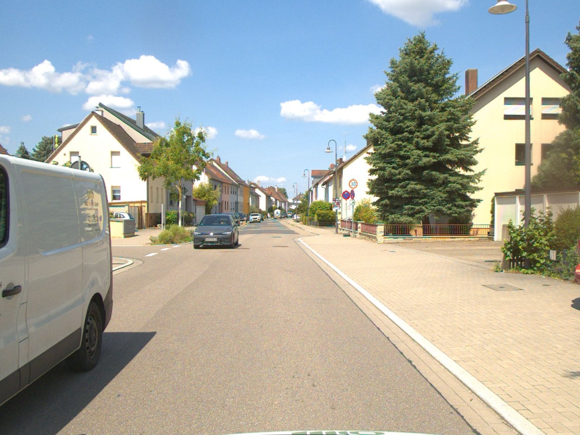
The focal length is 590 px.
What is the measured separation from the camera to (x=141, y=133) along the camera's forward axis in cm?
6198

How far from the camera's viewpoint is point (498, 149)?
3654 cm

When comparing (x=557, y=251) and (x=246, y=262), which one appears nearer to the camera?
(x=557, y=251)

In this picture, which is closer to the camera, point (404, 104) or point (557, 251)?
point (557, 251)

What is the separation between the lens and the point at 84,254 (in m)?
5.43

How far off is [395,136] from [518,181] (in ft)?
35.1

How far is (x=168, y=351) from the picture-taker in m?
6.59

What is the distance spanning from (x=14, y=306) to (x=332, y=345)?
3.85m

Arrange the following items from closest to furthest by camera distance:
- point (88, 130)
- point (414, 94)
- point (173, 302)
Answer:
point (173, 302)
point (414, 94)
point (88, 130)

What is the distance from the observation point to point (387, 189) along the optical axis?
104ft

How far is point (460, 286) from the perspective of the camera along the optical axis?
12.0 m

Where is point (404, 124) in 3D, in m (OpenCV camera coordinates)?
(6.06, -4.70, 30.72)

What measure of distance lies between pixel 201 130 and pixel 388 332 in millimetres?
28917

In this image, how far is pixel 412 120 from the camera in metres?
31.2

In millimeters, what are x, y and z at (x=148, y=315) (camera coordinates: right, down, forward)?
(-2165, 1423, 9017)

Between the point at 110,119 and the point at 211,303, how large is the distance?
55.9 metres

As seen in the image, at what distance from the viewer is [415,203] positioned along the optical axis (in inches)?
1214

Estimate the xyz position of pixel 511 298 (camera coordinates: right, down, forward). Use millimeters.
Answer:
(3852, 1350, 10070)

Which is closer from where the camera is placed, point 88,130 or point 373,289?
point 373,289

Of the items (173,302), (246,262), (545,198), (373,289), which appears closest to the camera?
(173,302)

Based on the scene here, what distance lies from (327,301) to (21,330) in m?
6.92

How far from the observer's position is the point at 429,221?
3267cm

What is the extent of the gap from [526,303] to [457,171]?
920 inches
